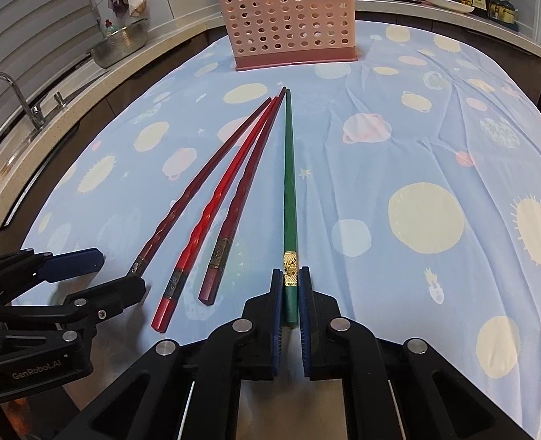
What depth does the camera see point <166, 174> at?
20.5cm

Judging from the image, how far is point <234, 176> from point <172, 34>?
83.2cm

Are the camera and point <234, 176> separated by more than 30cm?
no

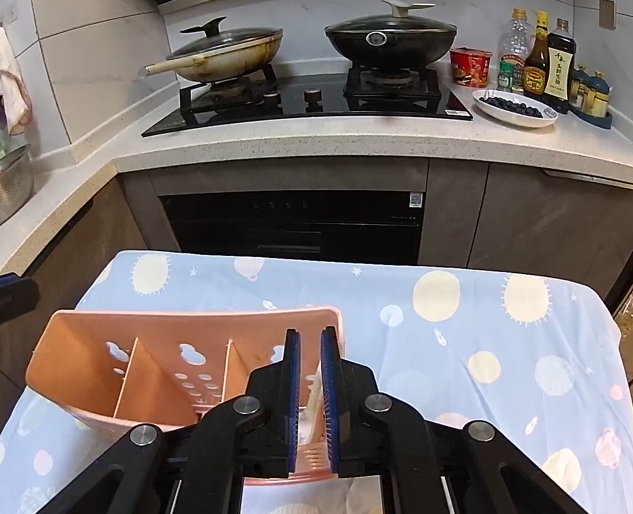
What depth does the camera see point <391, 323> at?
32.1cm

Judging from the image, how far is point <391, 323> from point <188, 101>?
77.7cm

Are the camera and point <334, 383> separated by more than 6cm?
yes

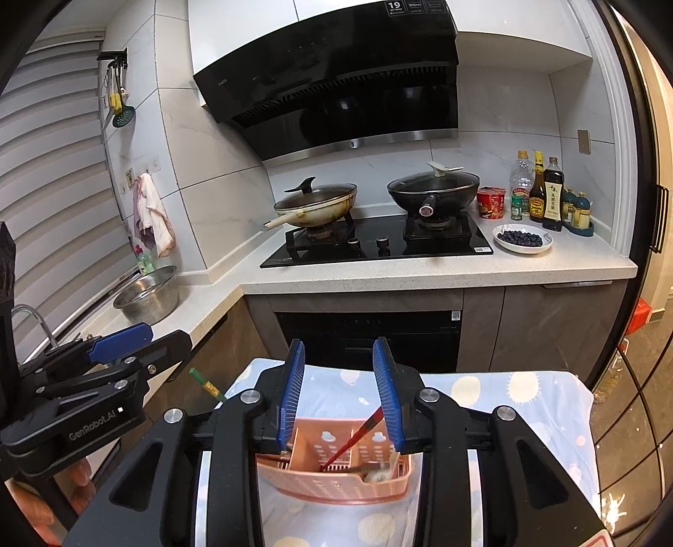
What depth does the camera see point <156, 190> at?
72.3cm

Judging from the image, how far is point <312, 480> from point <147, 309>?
73.4cm

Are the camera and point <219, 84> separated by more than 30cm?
yes

